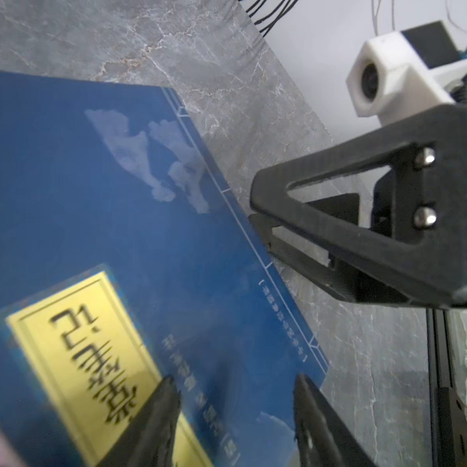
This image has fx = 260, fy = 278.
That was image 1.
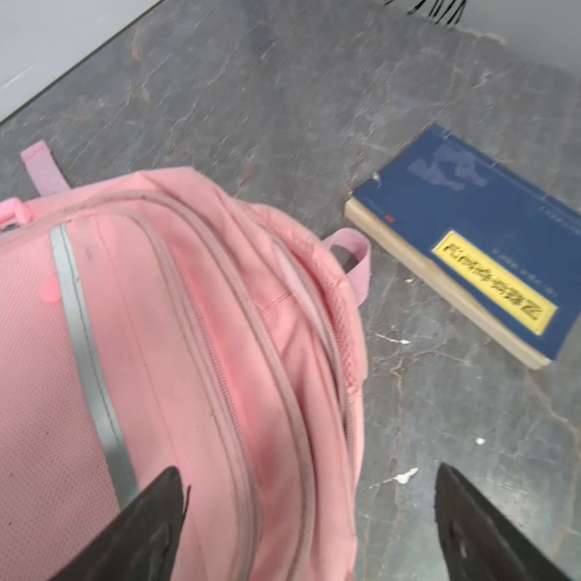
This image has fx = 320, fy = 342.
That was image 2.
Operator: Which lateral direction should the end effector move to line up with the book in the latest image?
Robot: right
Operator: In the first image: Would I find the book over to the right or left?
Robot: left
